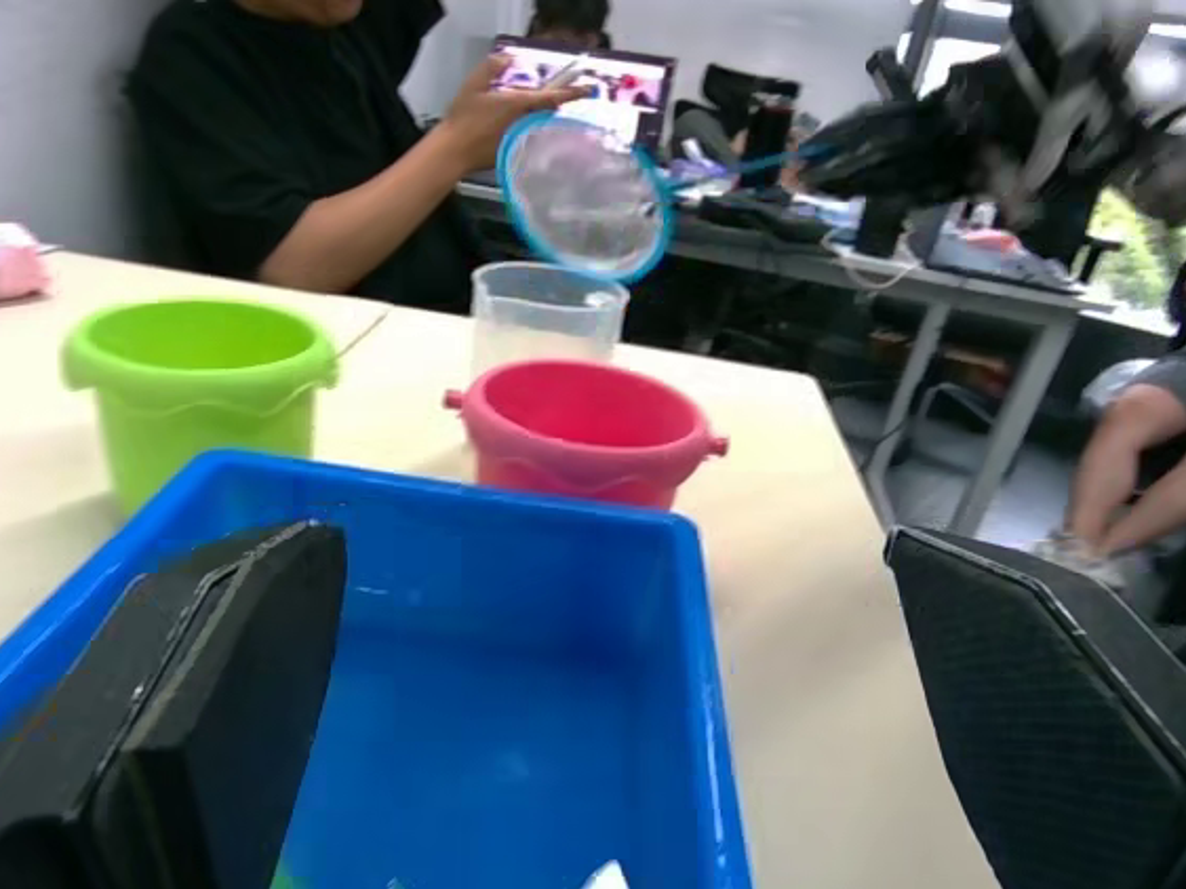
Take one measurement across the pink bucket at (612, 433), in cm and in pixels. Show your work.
True size ≈ 12.1 cm
Edges: (462, 414), (726, 448)
Apparent size = √((726 - 462)² + (448 - 414)²) = 266 px
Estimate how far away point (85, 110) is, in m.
0.846
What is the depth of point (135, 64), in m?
0.843
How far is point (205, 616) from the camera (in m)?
0.067
